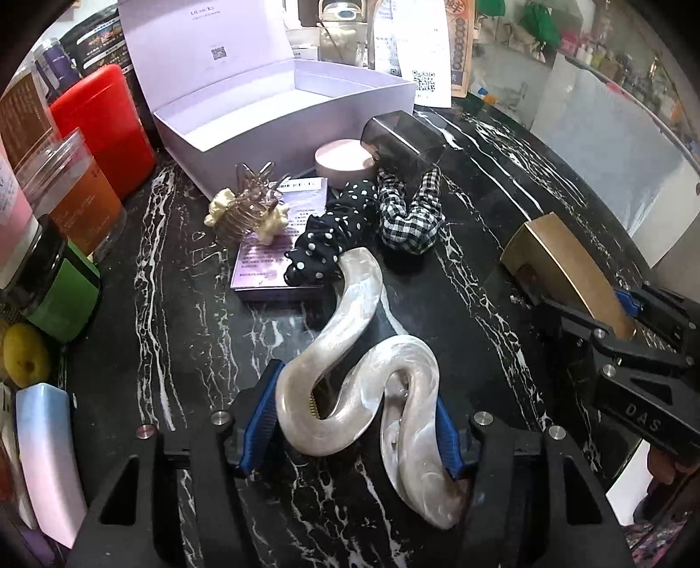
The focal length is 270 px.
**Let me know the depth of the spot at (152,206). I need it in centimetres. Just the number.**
19.1

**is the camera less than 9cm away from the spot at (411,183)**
no

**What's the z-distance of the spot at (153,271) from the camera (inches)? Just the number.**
6.1

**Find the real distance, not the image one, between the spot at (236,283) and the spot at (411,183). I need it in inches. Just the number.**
5.0

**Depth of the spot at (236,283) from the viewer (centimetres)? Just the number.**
13.1

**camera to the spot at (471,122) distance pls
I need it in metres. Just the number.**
0.280

